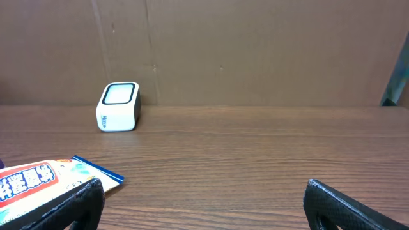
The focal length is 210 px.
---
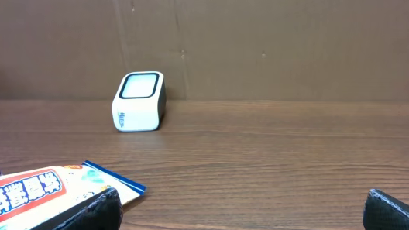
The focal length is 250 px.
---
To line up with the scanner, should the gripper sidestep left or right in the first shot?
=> left
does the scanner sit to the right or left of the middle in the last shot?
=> left
